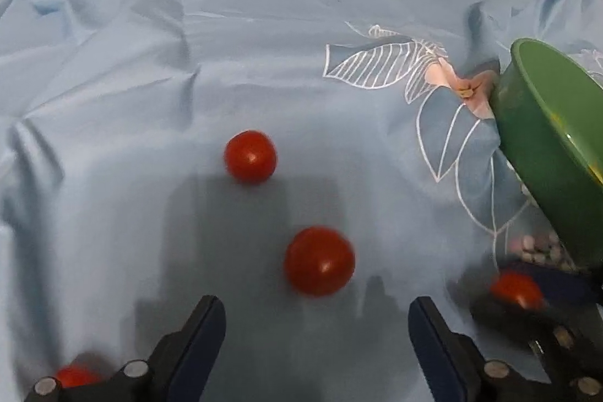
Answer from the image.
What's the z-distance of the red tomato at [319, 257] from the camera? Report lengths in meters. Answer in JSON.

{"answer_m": 0.140}

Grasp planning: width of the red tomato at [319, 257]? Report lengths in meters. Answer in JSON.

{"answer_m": 0.031}

